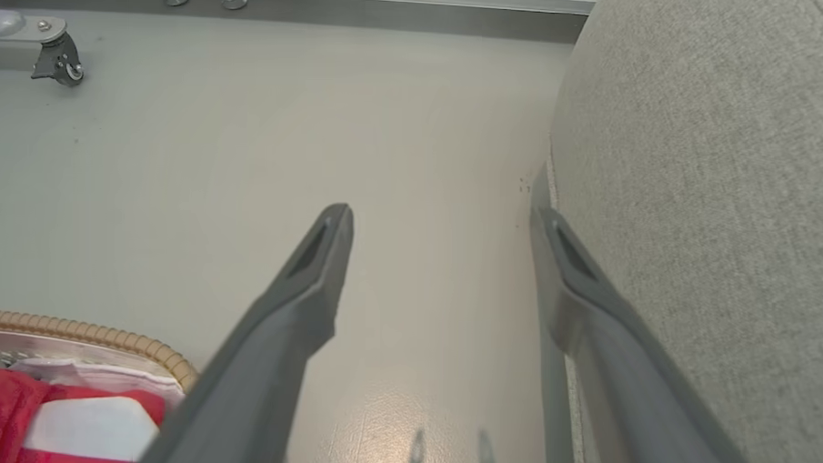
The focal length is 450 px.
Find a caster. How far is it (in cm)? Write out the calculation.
Location: (57, 63)
Endpoints: (56, 81), (67, 32)
Size in pixels = √((67 − 56)² + (81 − 32)²) = 50 px
Real size ≈ 6.6 cm
Depth = focal length × real size / size in pixels = 450 × 6.6 / 50 = 59.4 cm
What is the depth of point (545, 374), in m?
0.39
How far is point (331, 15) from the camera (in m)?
0.68
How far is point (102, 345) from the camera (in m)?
0.27
